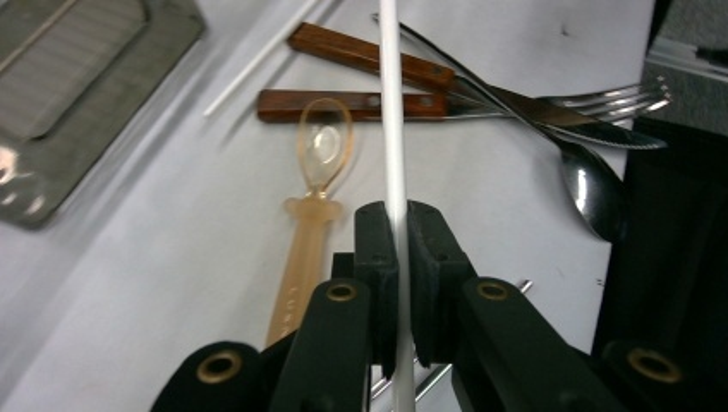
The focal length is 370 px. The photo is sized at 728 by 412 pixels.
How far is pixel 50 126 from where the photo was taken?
0.529 ft

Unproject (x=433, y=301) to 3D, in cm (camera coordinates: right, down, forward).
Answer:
(1.4, 1.9, 7.5)

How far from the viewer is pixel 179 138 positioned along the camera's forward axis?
0.646 feet

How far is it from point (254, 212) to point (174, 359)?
0.072 meters

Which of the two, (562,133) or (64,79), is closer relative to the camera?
(64,79)

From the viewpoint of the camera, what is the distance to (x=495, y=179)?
184 millimetres

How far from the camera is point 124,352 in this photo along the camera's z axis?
0.157 metres

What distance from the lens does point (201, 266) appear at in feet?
0.560

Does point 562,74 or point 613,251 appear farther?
point 562,74

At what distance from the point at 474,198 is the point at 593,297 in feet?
0.218

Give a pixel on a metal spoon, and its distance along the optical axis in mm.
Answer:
(593, 187), 170 mm

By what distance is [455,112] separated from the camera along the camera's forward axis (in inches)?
7.51

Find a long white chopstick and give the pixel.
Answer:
(390, 103)

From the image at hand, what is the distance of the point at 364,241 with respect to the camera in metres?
0.086

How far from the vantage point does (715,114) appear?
916mm

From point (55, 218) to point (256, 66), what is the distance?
12.9cm

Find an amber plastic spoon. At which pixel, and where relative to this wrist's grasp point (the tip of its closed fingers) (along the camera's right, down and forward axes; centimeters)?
[313,198], offset (-3.3, -1.1, 5.9)

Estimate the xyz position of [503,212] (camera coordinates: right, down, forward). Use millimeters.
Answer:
(67, 3, 177)

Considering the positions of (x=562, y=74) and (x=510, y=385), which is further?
(x=562, y=74)

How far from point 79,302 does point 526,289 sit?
199 mm
